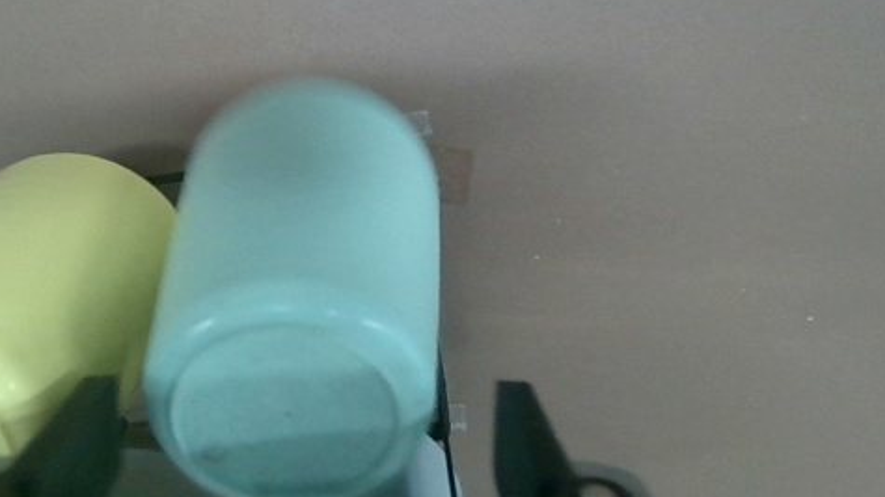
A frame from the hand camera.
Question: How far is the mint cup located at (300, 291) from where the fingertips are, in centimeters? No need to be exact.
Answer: About 4 cm.

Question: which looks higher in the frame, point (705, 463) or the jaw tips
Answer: The jaw tips.

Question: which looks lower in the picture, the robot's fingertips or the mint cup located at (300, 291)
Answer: The robot's fingertips.

